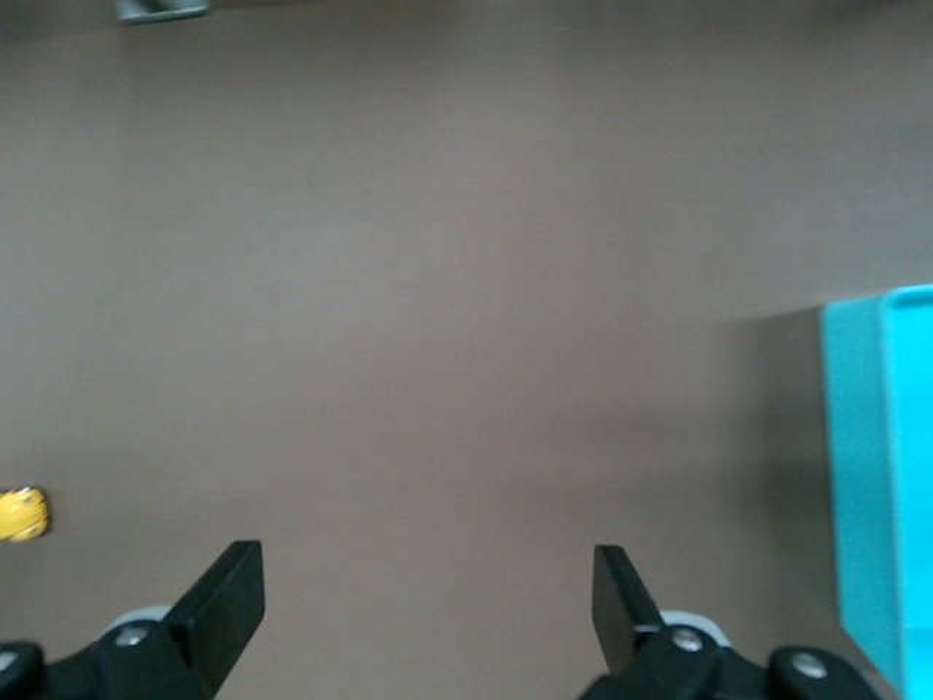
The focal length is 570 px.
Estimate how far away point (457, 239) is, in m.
0.516
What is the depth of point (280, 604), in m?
0.552
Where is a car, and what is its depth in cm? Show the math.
Pixel: (22, 514)
Opposite edges: (25, 487), (25, 540)
Size in the image = 540 - 487 = 53 px
Actual size ≈ 5.1 cm
Distance = focal length · actual size / size in the image = 570 · 5.1 / 53 = 54.8 cm
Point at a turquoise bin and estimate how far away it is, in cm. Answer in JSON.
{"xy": [882, 481], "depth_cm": 42.4}
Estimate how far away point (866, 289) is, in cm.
49.2
